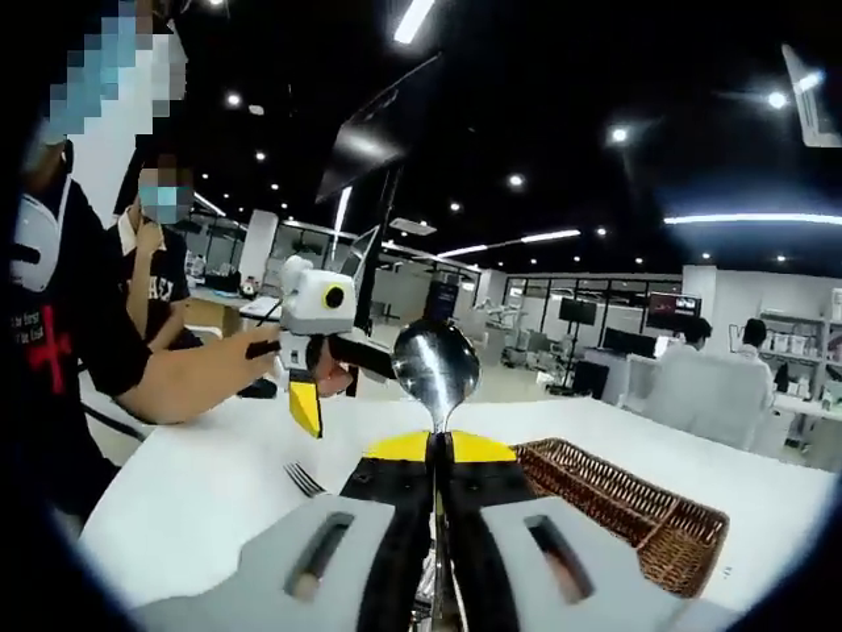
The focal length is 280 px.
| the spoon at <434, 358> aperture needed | 4.0 cm. |
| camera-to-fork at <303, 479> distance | 25.0 cm. |
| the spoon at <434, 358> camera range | 13.7 cm. |
